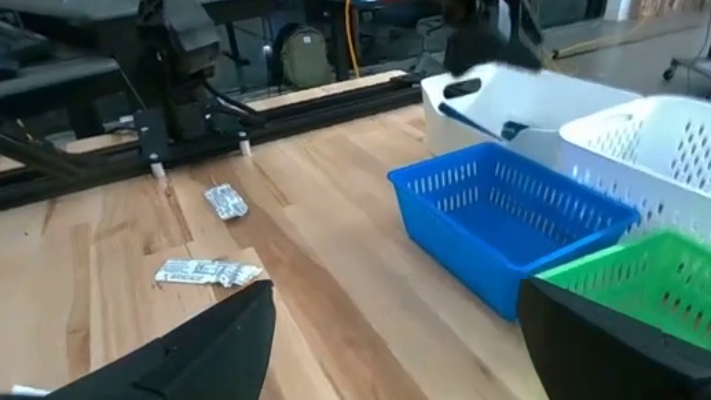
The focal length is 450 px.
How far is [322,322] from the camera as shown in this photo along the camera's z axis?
0.309 m

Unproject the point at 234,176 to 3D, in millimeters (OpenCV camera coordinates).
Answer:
(-139, -27, 519)

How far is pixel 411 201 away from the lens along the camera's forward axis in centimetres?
34.2

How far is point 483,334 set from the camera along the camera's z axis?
0.942ft

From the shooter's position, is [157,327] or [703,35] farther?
[703,35]

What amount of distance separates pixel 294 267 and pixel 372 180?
0.155m

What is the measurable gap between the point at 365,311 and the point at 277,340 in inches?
2.52

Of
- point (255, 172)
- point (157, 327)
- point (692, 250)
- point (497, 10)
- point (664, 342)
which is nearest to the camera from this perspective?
point (664, 342)

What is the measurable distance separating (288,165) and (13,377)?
32.3cm

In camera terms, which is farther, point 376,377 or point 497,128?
point 497,128

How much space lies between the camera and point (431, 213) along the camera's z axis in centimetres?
32.0

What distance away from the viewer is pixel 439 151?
50.8 centimetres

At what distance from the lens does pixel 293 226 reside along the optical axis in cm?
41.7

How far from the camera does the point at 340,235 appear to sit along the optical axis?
1.303 ft

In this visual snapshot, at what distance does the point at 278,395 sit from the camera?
10.24 inches

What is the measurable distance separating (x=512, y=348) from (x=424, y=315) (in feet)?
0.200

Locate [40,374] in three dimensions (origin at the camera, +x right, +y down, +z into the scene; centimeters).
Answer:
(-20.5, 11.4, 28.7)

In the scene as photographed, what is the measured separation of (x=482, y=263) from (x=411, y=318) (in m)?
0.062

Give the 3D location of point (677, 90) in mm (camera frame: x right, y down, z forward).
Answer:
(2075, -709, 2850)

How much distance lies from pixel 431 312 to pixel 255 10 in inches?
32.17

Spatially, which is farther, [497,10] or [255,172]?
[255,172]

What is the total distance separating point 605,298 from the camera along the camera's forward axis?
0.269 m

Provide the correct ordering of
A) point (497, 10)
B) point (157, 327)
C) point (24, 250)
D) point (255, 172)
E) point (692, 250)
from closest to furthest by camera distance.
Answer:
point (692, 250) < point (157, 327) < point (497, 10) < point (24, 250) < point (255, 172)
